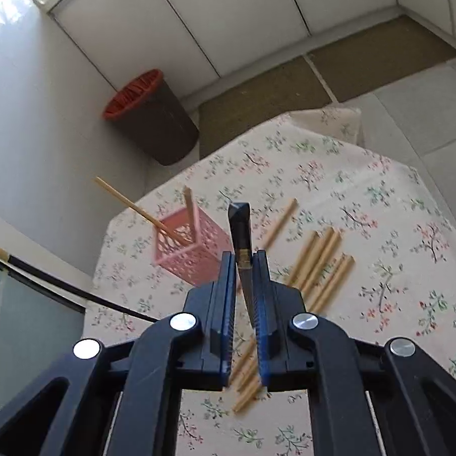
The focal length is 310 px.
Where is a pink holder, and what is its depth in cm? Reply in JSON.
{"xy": [194, 263], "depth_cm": 39.3}
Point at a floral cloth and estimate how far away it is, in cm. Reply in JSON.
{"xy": [416, 281], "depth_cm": 30.8}
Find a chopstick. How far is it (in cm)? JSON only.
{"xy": [161, 226], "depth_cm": 42.3}
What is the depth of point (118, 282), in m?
0.540
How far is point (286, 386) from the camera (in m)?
0.061
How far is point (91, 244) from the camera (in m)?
0.804
